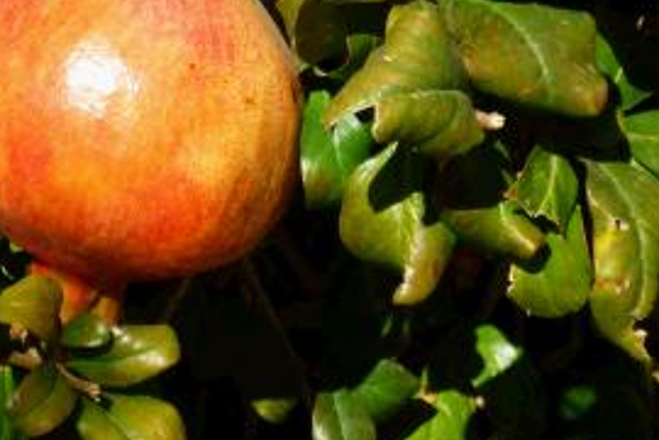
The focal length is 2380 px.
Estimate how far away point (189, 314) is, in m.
0.580
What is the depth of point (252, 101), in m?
0.510
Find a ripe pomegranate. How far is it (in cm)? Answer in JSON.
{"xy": [120, 111], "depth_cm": 49.7}
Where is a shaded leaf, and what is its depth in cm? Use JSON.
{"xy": [628, 248], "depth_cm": 52.8}
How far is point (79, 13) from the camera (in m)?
0.509
